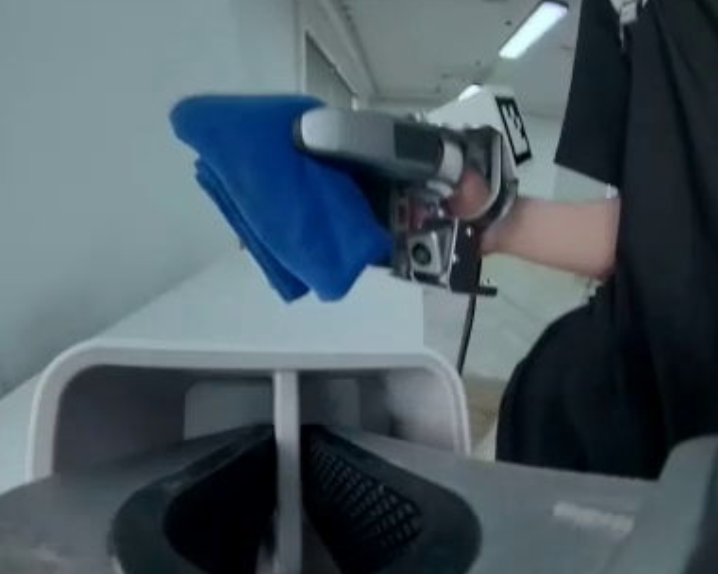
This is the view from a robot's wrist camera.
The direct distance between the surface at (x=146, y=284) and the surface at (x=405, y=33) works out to 3.38 meters.
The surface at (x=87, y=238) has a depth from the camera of 0.46 meters.
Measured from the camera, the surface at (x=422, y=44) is 2.68 meters away.
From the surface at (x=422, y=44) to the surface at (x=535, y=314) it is 2.96 meters.
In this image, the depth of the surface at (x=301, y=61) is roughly 1.53 meters.
